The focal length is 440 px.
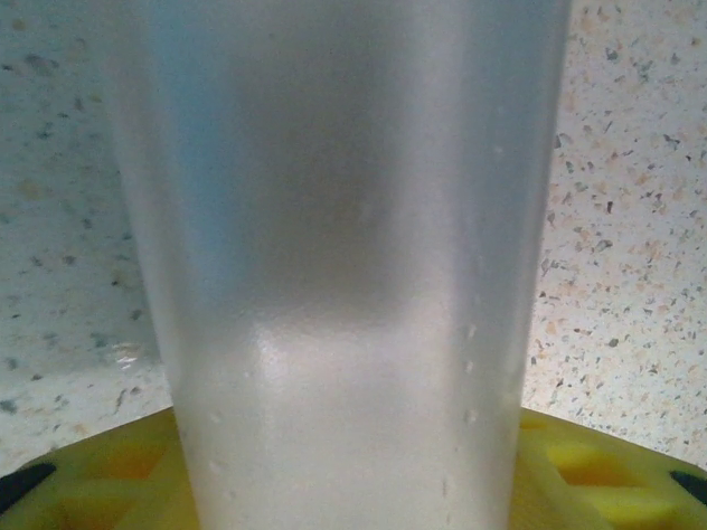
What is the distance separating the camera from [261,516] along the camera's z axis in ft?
0.188

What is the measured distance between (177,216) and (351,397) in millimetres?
30

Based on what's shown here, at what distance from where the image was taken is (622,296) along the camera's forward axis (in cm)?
14.1

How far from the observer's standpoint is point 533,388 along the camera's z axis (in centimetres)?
14.2

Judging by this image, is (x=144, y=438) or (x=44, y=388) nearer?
(x=144, y=438)

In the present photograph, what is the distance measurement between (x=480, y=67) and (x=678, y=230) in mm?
128

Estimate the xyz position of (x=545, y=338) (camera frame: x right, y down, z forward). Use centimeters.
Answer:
(6.1, 2.3, 13.7)

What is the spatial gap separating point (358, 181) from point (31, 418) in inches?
4.29

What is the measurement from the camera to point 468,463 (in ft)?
0.191

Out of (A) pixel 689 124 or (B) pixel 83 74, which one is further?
(A) pixel 689 124

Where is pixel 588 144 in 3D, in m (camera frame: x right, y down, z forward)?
(0.066, -0.034, 0.121)

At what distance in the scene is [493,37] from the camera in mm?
48

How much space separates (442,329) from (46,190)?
0.294ft

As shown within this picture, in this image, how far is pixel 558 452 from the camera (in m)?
0.069

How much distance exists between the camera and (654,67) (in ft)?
0.391

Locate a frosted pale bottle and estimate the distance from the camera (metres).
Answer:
(352, 275), 0.051 metres

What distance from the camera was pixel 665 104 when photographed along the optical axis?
123mm
